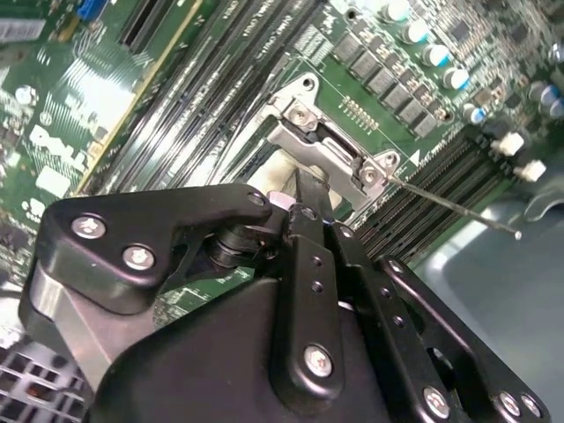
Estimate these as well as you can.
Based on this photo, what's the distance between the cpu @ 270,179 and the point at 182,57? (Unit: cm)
It's about 6.6 centimetres.
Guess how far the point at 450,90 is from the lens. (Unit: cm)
Depth: 16.2 centimetres.
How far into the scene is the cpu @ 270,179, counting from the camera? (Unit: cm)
It's 17.0 centimetres away.
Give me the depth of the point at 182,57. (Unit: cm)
14.8 centimetres, roughly.
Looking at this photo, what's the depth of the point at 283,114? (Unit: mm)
Close to 159 millimetres.
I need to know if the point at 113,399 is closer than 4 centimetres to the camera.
no
